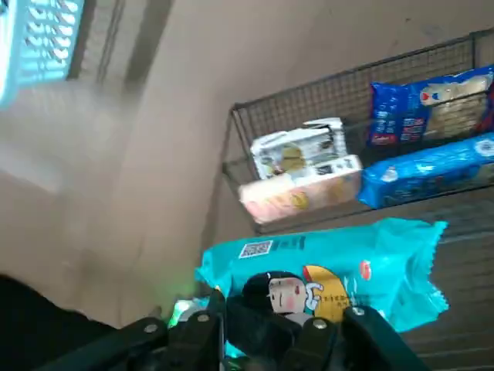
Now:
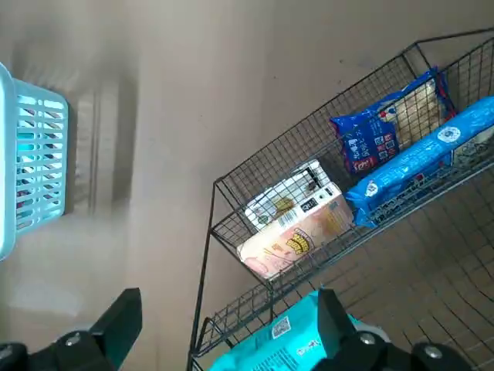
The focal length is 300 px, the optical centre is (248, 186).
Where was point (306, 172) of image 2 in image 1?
[325, 130]
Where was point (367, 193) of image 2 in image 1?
[385, 178]
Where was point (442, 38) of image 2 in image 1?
out of view
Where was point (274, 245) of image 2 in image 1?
[277, 196]
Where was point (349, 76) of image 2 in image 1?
[408, 40]
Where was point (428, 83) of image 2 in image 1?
[484, 80]
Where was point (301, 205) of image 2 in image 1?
[316, 168]
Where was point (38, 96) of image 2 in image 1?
out of view
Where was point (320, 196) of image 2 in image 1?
[338, 165]
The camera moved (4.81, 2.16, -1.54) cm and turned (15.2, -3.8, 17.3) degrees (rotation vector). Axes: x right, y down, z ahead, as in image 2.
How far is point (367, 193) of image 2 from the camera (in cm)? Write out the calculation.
In image 1: (385, 178)
Lens distortion: small
Without the rotation = (385, 178) rotated by (-15.2, 3.8, -17.3) degrees = (414, 213)
Parallax in x = 414 − 367 = 47 px
Pixels from centre = 414 − 248 = 166 px
Depth = (focal length × move right − pixels from centre × move ahead) ÷ parallax = (300 × 4.81 − 166 × (-1.54)) ÷ 47 = (1443 − (-255.64)) ÷ 47 = 1698.64 ÷ 47 = 36.1 cm
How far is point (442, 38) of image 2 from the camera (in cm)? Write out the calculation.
In image 1: out of view, so can't triangulate
Estimated depth ≈ 51.0 cm
